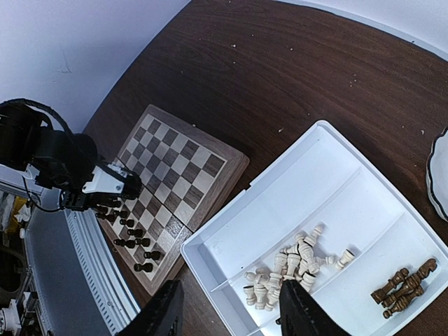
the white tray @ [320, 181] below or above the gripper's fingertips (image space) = above
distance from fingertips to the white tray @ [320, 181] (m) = 0.253
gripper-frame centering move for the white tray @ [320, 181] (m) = right: 0.125, then down: 0.056
